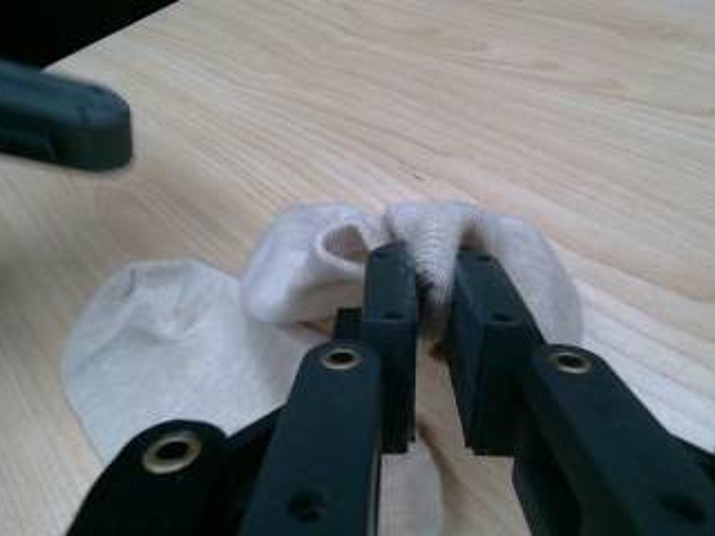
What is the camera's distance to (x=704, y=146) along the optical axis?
20.6cm

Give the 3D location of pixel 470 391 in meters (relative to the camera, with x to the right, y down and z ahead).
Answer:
(0.019, 0.021, 0.079)

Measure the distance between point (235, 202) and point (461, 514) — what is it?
0.175m

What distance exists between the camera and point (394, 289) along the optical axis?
0.287ft

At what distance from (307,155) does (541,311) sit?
0.177m

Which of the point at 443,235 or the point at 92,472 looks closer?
the point at 443,235

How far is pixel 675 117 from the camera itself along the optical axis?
221mm

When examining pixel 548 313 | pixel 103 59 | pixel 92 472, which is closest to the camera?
pixel 548 313

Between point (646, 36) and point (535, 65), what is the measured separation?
0.219ft

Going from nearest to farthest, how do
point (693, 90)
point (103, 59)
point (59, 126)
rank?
point (59, 126)
point (693, 90)
point (103, 59)

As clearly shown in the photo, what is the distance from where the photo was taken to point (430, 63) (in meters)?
0.293

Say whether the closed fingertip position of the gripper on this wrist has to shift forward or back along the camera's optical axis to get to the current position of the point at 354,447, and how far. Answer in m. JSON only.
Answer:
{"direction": "back", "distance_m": 0.058}

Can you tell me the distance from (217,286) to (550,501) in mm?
164

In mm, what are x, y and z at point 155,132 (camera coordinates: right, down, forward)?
(-123, -83, 304)

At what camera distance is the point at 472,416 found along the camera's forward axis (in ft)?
0.259

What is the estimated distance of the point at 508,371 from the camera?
0.076m

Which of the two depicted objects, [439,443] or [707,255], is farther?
[707,255]

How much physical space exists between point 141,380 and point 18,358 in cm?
6.7

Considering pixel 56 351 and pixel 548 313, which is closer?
pixel 548 313

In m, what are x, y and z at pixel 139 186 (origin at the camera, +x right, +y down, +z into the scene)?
(-0.118, -0.044, 0.271)

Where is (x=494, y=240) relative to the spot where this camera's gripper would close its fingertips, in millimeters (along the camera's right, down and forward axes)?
(20, -14, 12)

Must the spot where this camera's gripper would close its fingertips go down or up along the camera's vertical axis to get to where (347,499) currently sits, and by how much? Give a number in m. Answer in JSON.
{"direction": "down", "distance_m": 0.016}

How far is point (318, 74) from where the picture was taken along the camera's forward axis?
31.0cm

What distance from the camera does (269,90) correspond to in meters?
0.310

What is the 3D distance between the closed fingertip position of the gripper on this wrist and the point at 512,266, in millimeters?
25

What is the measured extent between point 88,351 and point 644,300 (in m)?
0.212

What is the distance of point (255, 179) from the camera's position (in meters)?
0.254
